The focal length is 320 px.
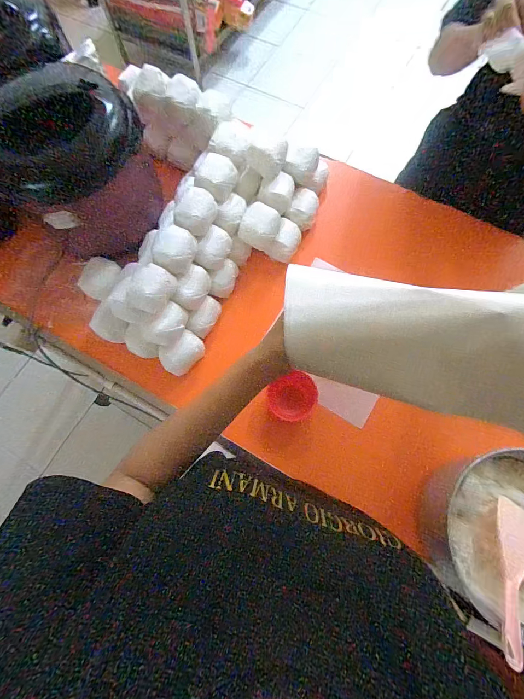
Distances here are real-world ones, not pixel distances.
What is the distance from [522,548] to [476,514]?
0.065 meters

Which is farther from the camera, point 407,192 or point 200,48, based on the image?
point 200,48

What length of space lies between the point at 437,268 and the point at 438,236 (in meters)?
0.077

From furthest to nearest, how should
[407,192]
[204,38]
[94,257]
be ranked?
[204,38] → [407,192] → [94,257]

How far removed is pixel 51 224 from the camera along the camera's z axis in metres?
0.589

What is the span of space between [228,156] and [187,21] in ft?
7.092

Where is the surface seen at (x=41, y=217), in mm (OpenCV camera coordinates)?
(-390, -233, 575)

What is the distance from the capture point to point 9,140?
0.519 metres

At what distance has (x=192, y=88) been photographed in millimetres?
694

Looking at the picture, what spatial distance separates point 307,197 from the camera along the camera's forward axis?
710mm

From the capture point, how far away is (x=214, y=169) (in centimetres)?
62.8

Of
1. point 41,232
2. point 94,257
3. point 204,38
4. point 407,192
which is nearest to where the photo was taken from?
point 41,232

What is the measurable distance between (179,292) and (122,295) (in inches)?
3.99

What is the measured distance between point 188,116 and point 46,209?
0.369m

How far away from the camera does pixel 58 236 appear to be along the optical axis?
0.610 metres

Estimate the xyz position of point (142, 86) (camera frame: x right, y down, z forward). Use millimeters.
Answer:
(-261, -575, 709)

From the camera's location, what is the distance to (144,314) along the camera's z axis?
1.943ft

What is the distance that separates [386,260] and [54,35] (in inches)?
34.80

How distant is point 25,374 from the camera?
852 mm

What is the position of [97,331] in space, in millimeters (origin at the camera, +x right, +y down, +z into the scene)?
(-331, -36, 655)

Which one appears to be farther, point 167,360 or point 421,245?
point 421,245

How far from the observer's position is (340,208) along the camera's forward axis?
777 millimetres
